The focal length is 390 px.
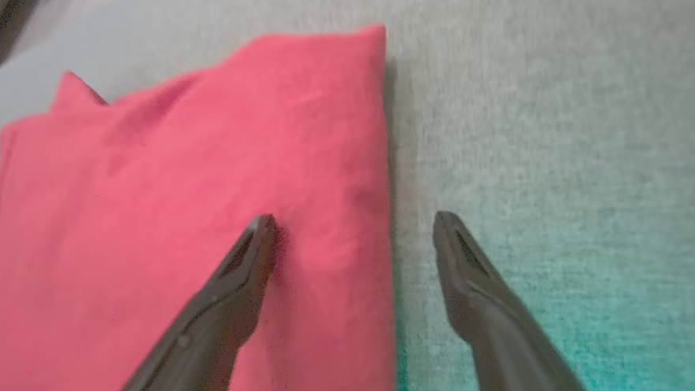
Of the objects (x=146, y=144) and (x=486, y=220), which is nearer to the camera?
(x=486, y=220)

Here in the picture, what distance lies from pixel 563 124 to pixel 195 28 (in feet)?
0.626

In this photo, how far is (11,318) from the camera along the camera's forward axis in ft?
0.485

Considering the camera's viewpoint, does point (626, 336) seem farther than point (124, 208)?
No

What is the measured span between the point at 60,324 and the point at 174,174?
0.227ft

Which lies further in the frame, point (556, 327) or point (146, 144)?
point (146, 144)

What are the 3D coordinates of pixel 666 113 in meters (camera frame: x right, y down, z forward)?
(0.078, -0.020, 0.093)

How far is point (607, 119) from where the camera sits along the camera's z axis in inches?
3.87

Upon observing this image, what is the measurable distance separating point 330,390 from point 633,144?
0.307 ft

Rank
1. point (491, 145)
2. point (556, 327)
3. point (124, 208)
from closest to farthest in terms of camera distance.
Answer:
point (556, 327) → point (491, 145) → point (124, 208)

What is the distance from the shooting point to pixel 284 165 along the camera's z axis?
0.358 feet

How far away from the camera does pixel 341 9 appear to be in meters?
0.159

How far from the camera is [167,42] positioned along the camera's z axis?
21.9 cm

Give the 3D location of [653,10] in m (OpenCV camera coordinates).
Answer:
(0.084, -0.051, 0.103)

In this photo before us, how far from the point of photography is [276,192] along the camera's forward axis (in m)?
0.108

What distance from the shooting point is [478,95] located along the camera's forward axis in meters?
0.116

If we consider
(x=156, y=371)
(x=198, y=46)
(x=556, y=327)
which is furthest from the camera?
(x=198, y=46)

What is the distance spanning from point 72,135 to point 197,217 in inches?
3.75

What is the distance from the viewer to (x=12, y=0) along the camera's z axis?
6.170 ft

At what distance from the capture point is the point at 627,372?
8.0cm

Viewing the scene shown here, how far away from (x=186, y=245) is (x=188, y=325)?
4.9 cm

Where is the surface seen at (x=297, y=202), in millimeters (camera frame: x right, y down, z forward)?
(-13, 2, 105)

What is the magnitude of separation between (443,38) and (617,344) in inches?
3.97
